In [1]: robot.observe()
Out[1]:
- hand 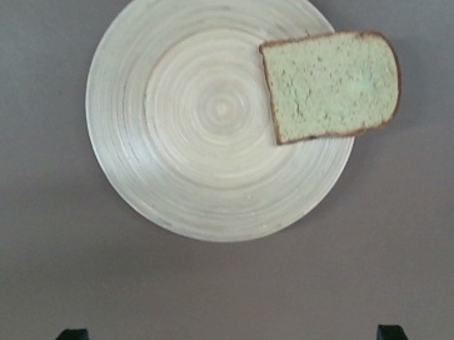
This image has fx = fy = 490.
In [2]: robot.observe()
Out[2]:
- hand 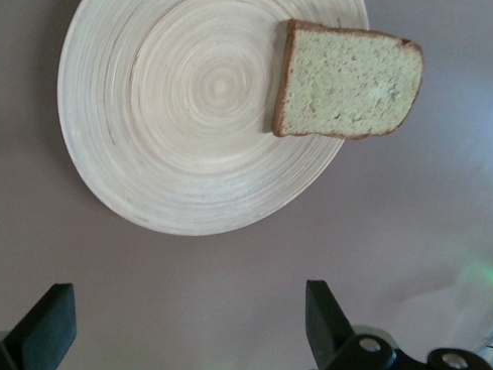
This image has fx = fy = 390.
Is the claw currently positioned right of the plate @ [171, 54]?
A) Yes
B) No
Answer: A)
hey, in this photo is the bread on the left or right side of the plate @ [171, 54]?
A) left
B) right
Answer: B)
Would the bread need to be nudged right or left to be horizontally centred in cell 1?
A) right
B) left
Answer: B)
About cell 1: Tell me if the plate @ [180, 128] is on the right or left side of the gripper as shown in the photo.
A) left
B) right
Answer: A)
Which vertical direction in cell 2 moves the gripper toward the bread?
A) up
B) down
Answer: A)
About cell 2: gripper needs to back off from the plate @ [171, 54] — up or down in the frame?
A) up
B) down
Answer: B)
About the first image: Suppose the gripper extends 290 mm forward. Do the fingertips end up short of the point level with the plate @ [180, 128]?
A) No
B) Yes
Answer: B)
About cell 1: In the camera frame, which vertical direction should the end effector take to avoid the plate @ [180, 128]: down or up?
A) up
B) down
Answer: B)
